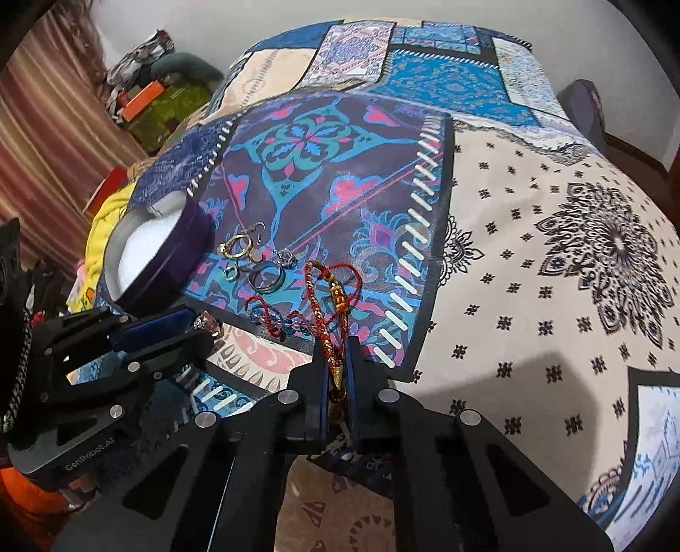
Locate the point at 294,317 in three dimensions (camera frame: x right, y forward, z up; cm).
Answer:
(-2.0, 14.1, -2.0)

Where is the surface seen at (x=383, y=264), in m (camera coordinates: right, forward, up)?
(0.029, 0.144, 0.009)

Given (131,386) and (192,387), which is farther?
(192,387)

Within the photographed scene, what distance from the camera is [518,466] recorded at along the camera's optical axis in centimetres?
4.2

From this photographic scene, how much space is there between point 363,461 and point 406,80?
503mm

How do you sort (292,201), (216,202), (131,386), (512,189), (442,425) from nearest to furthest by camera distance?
(442,425) < (131,386) < (512,189) < (292,201) < (216,202)

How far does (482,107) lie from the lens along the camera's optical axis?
0.868 feet

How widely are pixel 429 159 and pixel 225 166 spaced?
17.0 cm

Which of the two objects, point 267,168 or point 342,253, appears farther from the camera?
point 267,168

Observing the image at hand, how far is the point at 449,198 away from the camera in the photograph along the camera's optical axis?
5.37 inches

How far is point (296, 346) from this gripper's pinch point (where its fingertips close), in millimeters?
20

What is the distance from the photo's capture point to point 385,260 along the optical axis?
0.474ft

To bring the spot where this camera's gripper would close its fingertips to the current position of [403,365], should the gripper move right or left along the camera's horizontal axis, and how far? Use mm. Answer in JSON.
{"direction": "right", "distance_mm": 32}

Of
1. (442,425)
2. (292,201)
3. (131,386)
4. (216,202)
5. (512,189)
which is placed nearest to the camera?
(442,425)

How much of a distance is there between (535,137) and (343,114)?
0.661 feet

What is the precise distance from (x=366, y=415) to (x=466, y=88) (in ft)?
1.564

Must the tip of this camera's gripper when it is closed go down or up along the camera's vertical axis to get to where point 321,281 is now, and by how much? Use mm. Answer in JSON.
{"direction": "up", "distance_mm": 36}

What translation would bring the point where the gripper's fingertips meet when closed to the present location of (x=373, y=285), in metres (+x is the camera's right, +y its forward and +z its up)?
(0.022, 0.013, 0.034)

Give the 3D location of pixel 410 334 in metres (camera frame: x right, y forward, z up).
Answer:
(0.038, 0.122, -0.026)

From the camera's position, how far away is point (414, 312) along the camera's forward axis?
12.7cm

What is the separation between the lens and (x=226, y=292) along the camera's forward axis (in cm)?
16.0

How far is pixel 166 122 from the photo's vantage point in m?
0.920

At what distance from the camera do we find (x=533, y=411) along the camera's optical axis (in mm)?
59

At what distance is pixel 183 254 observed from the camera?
0.163 metres

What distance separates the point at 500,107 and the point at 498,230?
0.314 m

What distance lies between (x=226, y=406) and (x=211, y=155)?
234mm

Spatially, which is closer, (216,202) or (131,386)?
(131,386)
